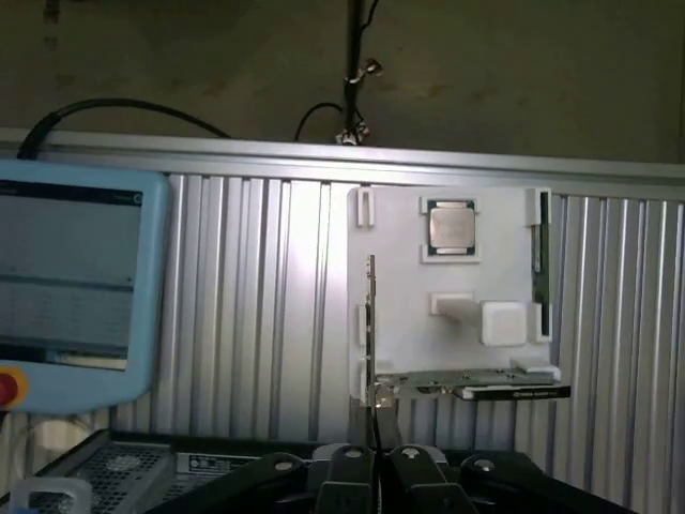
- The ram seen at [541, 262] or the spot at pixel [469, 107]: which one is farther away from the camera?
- the spot at pixel [469, 107]
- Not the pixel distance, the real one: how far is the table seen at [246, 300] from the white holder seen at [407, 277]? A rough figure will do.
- 16 centimeters
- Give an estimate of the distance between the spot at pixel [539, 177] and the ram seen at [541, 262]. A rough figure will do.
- 9 centimeters
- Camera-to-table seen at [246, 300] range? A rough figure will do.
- 42 centimeters
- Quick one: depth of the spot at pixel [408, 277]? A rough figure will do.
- 41 centimeters
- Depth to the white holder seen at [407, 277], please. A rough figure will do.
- 41 centimeters
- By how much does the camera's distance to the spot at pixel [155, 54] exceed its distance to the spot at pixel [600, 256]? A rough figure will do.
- 87 centimeters
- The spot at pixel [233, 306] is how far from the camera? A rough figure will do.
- 42 centimeters
